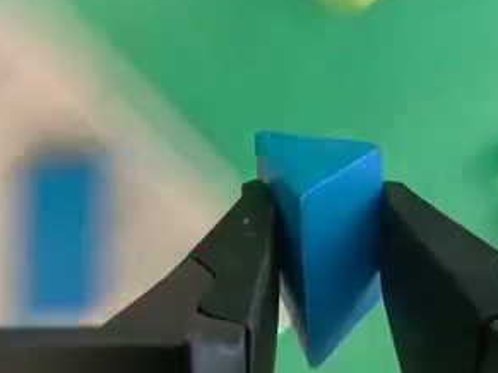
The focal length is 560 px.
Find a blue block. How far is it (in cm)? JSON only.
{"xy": [322, 173], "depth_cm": 9.0}
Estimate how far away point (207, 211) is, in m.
0.247
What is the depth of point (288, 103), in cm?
26.7
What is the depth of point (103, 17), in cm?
22.2
